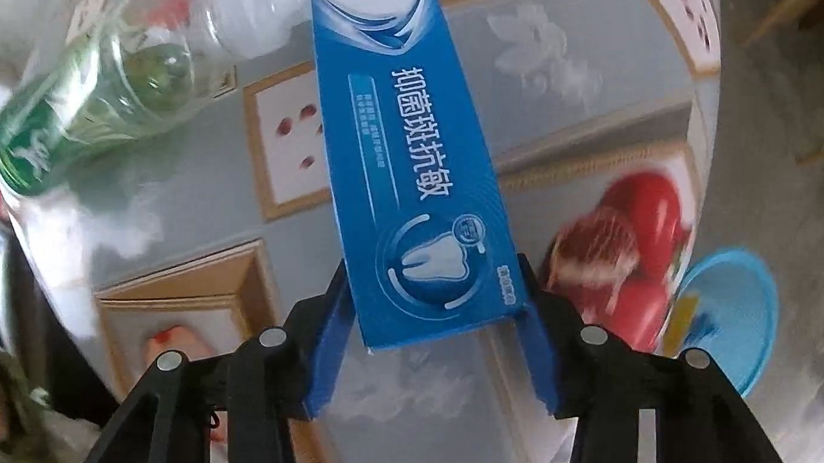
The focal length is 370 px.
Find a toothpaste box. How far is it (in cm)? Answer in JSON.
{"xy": [419, 209], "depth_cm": 9.7}
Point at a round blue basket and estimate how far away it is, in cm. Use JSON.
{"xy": [721, 315], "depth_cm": 42.2}
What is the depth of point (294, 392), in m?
0.07
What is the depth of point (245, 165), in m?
0.15
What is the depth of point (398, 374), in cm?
12.6
